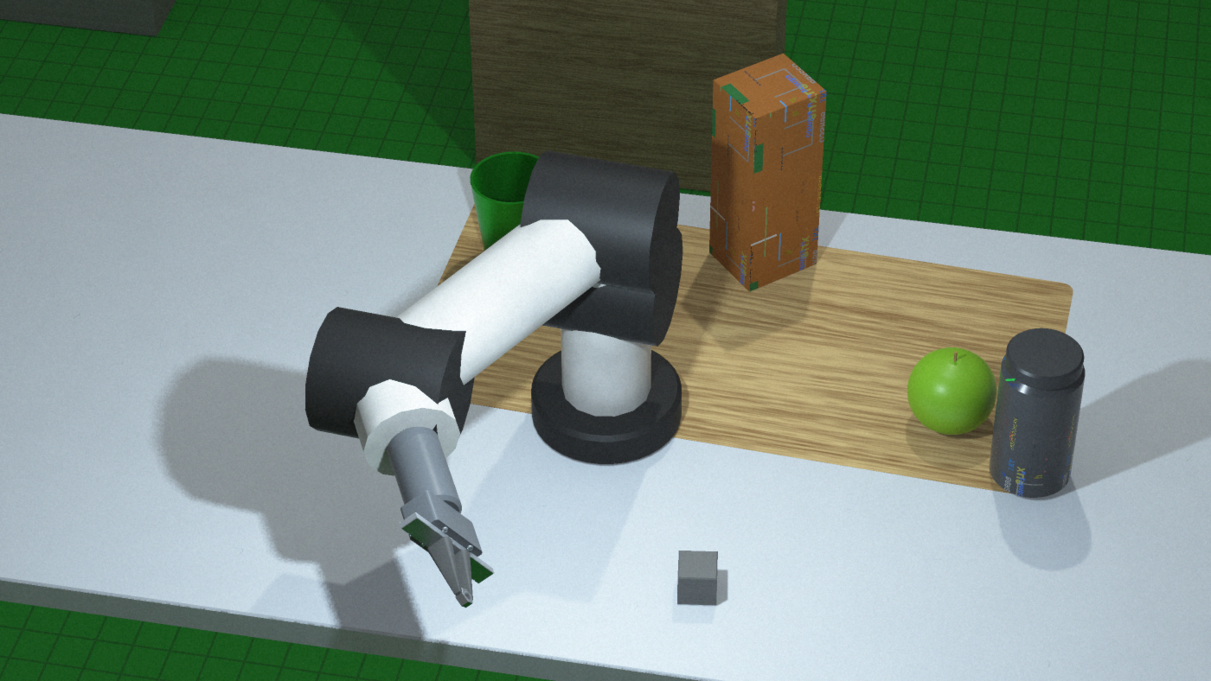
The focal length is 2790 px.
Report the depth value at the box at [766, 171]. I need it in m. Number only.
2.54

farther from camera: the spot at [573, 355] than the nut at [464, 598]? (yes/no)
Yes.

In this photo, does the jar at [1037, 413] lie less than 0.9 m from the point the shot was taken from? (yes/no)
No.

